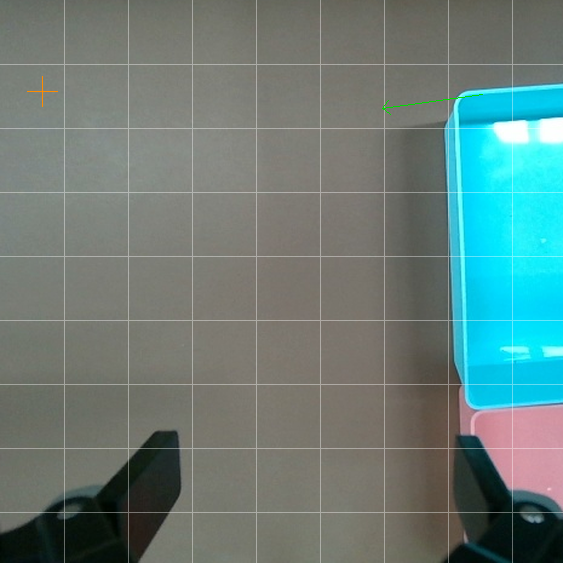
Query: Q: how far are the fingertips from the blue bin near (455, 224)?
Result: 382 millimetres
